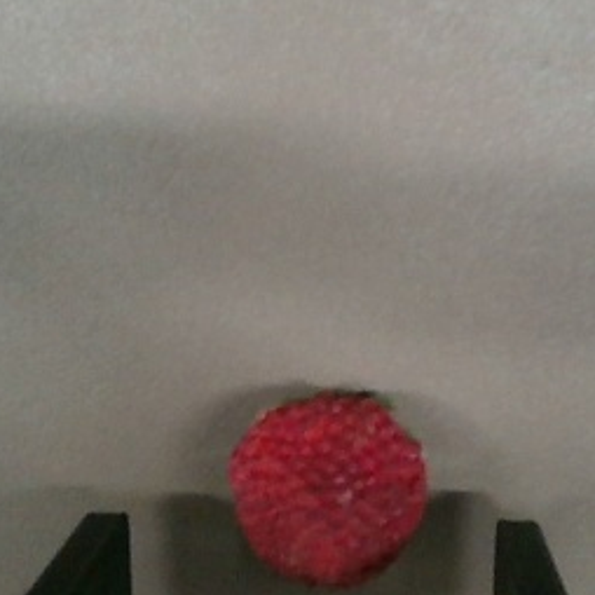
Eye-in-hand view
(1) will need to grip the strawberry, how wide is it
Use mm. Tell me briefly.
Solution: Around 32 millimetres across.
(2) How far into the scene is the strawberry, counting from the camera, in mm? Answer in a sentence.
Solution: That's 147 millimetres.
